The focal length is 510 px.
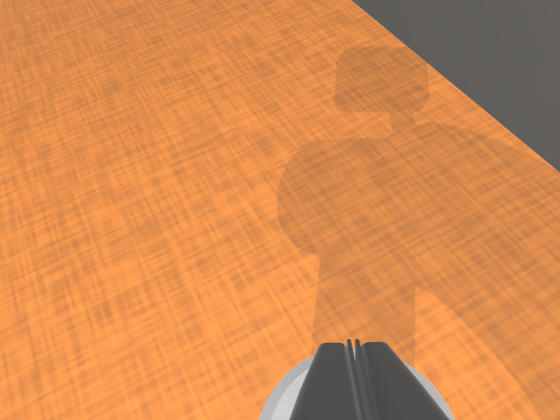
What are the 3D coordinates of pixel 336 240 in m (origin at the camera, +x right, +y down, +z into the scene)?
(0.036, 0.019, 0.323)

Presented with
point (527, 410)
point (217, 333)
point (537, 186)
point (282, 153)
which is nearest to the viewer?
point (527, 410)

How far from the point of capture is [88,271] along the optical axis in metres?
0.330

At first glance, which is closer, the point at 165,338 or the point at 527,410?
the point at 527,410

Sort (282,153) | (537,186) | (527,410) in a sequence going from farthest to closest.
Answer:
(282,153) > (537,186) > (527,410)

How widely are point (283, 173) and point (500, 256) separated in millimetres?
151

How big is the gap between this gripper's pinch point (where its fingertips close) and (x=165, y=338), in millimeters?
205

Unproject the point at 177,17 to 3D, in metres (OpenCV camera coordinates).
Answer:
(-0.099, -0.186, 0.495)

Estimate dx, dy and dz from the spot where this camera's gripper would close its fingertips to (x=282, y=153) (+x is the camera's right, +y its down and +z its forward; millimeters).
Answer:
(-14, -76, 261)

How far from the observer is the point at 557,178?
33.3 centimetres

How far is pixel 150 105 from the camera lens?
42.1cm

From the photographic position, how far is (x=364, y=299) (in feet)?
0.974

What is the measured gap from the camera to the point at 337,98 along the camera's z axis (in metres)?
0.402

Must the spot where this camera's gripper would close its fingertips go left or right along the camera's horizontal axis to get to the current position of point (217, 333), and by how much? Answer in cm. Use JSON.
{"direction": "left", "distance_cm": 5.2}

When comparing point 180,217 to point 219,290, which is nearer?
point 219,290

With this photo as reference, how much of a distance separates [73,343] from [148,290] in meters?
0.051

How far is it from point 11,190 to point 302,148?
217 millimetres

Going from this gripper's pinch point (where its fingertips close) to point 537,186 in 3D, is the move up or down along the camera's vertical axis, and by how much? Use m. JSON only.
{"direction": "up", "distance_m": 0.050}

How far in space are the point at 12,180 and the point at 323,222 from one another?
23.8cm

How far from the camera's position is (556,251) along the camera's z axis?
302 millimetres

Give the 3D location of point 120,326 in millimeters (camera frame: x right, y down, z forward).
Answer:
(-94, 69, 304)

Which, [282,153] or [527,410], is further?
[282,153]

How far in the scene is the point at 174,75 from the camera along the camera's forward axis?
1.448 feet

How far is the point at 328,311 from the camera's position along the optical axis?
0.295 m

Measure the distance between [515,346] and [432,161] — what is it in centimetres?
13.5

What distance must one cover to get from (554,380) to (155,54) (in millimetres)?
394

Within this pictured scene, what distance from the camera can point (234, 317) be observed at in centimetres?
29.9
